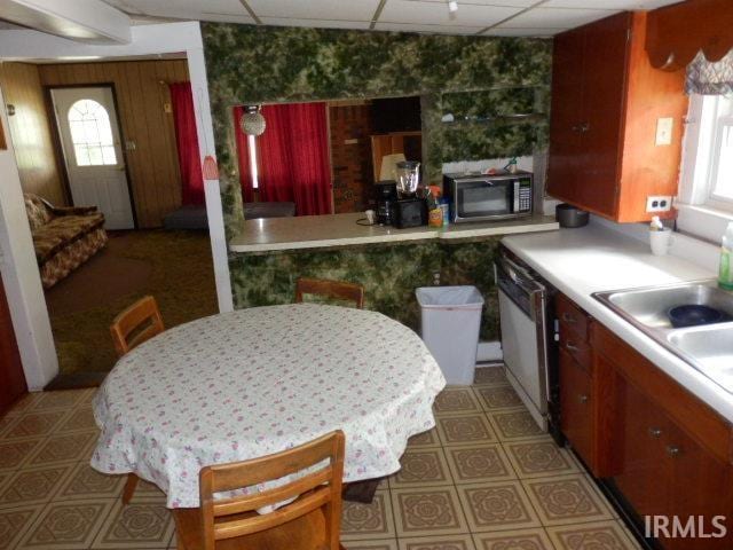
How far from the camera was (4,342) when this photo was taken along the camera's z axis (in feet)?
10.8

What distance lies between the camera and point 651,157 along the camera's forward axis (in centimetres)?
262

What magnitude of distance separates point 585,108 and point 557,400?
151 centimetres

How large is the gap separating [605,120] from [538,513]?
6.02 feet

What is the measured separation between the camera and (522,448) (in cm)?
276

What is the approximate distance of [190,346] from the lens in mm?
2221

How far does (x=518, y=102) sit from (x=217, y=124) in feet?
6.03

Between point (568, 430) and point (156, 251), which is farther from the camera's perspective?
point (156, 251)

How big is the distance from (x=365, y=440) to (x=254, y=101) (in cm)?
229

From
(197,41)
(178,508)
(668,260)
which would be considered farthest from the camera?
(197,41)

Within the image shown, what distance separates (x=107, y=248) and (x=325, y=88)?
4966mm

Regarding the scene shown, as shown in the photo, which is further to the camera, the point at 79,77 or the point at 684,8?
the point at 79,77

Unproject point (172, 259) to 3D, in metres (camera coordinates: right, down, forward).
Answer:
(-2.24, -0.18, 6.41)

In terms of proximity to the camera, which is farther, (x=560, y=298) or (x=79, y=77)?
(x=79, y=77)

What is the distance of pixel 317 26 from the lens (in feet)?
10.3

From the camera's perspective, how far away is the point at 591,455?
238 centimetres

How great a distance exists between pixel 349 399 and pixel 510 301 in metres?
1.55

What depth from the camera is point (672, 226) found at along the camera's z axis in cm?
274

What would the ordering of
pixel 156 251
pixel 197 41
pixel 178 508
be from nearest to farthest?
1. pixel 178 508
2. pixel 197 41
3. pixel 156 251

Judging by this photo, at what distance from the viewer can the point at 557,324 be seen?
2.62 m

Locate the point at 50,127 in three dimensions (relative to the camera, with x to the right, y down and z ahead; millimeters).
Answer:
(-4349, -2029, 7656)

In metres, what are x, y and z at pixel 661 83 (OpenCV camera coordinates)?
(1.33, -0.87, 2.51)

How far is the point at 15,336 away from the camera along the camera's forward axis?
135 inches
